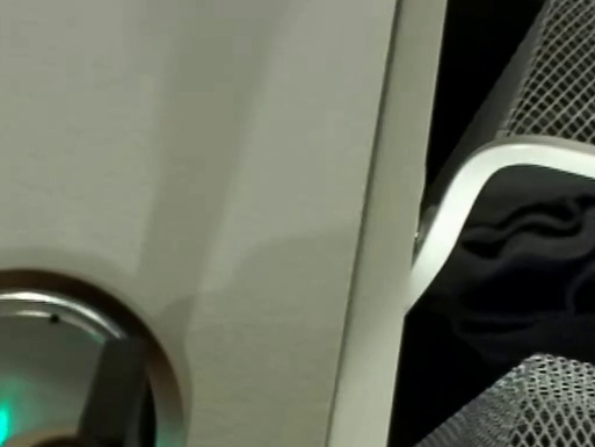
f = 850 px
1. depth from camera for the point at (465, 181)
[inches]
That's 13.6 in.
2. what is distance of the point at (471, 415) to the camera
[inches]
About 15.1 in.
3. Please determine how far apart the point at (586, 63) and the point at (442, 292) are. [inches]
roughly 5.0 in
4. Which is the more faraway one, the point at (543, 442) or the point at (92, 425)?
The point at (543, 442), by depth.
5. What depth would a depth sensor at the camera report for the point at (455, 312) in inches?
Somewhere near 17.5 in.
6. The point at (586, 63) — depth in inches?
Looks like 15.3 in.
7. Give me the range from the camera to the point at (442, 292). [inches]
Depth: 17.2 in.
